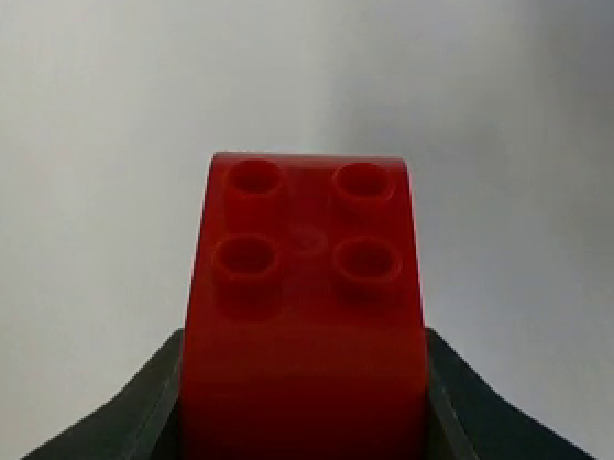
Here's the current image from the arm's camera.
distance camera to pixel 146,159 = 0.266 metres
the red brick at 307,351 distance from lens = 0.110 metres
less depth (pixel 254,401 vs pixel 20,91) = pixel 254,401
est. distance the red brick at 307,351 to pixel 146,159 = 0.168 metres
pixel 392,89–pixel 100,381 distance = 0.135 metres
